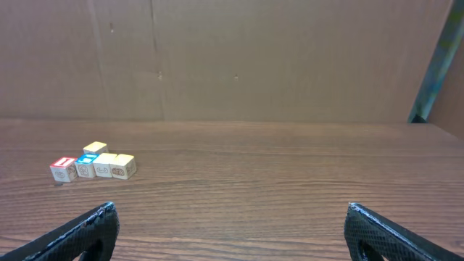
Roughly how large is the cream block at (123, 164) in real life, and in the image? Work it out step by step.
Actual span ≈ 4.1 cm
Edge pixels: (123, 154), (123, 178)
Span in pixels = 178 - 154 = 24 px
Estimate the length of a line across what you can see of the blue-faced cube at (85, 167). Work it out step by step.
Actual span ≈ 3.9 cm
Edge pixels: (84, 176), (87, 154)
Span in pixels = √((87 - 84)² + (176 - 154)²) = 22 px
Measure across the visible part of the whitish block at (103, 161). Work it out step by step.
Actual span ≈ 4.2 cm
Edge pixels: (102, 176), (105, 153)
Span in pixels = √((105 - 102)² + (176 - 153)²) = 23 px
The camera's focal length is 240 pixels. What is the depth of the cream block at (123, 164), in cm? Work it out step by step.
Depth = focal length · actual span / span in pixels = 240 · 4.1 / 24 = 41.0 cm
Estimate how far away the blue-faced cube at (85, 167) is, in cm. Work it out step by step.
Depth = focal length · actual span / span in pixels = 240 · 3.9 / 22 = 42.5 cm
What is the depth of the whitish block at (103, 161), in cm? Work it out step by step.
Depth = focal length · actual span / span in pixels = 240 · 4.2 / 23 = 43.8 cm
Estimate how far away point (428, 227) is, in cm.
32.1
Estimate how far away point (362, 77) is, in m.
0.60
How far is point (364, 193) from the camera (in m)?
0.38
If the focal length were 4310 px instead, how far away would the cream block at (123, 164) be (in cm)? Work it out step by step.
Depth = focal length · actual span / span in pixels = 4310 · 4.1 / 24 = 736.3 cm
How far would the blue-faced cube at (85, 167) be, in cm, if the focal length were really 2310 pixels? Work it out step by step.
Depth = focal length · actual span / span in pixels = 2310 · 3.9 / 22 = 409.5 cm
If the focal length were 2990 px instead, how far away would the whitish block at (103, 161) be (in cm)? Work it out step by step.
Depth = focal length · actual span / span in pixels = 2990 · 4.2 / 23 = 546.0 cm
